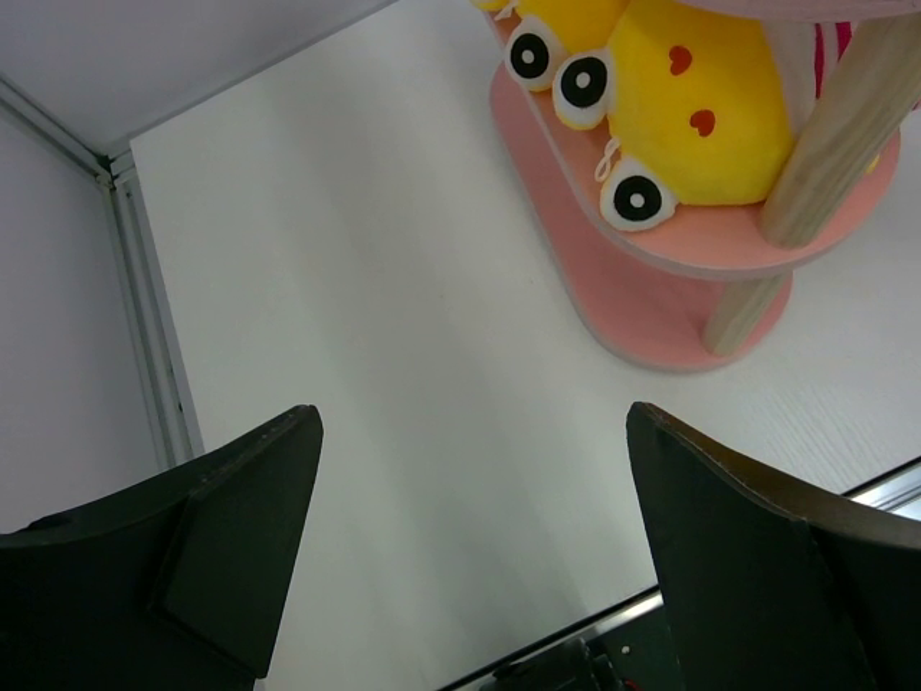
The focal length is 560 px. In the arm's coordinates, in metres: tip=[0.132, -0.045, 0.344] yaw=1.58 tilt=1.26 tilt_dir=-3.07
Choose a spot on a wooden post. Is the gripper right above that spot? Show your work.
Wooden post: pixel (874, 87)
Where the gripper would land: (558, 522)
Gap right in the picture ≈ 0.138 m
Gap up in the picture ≈ 0.120 m
Picture right, in the arm's axes = (cos(yaw), sin(yaw)) = (cos(1.58), sin(1.58)) = (-0.009, 1.000)
Picture up, in the arm's axes = (-sin(yaw), cos(yaw)) = (-1.000, -0.009)
Move = gap right * picture right + gap up * picture up = 0.138 * (-0.009, 1.000) + 0.120 * (-1.000, -0.009) = (-0.121, 0.137) m
New position = tip + move = (0.132, -0.045) + (-0.121, 0.137) = (0.011, 0.092) m
Distance to move = sqrt((-0.121)^2 + 0.137^2) = 0.183 m
Lined up (within 0.02 m)? 0.183 >= 0.02, so no
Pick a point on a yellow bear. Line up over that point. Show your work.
Yellow bear: pixel (557, 29)
Where the gripper would land: (558, 522)
Gap right in the picture ≈ 0.031 m
Gap up in the picture ≈ 0.244 m
Picture right, in the arm's axes = (cos(yaw), sin(yaw)) = (cos(1.58), sin(1.58)) = (-0.009, 1.000)
Picture up, in the arm's axes = (-sin(yaw), cos(yaw)) = (-1.000, -0.009)
Move = gap right * picture right + gap up * picture up = 0.031 * (-0.009, 1.000) + 0.244 * (-1.000, -0.009) = (-0.244, 0.029) m
New position = tip + move = (0.132, -0.045) + (-0.244, 0.029) = (-0.112, -0.016) m
Distance to move = sqrt((-0.244)^2 + 0.029^2) = 0.246 m
Lined up to begin with (within 0.02 m)? 0.246 >= 0.02, so no
